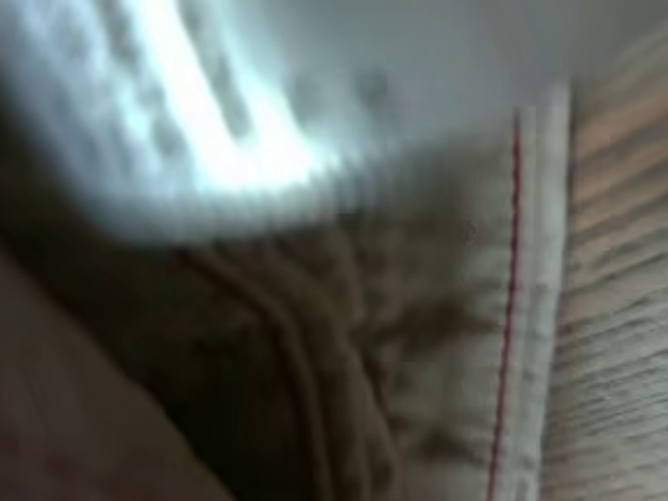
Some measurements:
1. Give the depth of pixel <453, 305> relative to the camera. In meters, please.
0.119 m
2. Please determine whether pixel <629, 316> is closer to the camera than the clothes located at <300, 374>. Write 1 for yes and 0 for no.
1
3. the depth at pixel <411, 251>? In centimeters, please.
11.7 cm
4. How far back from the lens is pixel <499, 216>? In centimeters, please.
10.8 cm
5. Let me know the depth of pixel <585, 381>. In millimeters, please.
116 mm
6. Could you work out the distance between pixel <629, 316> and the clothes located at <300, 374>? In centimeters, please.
5.7 cm
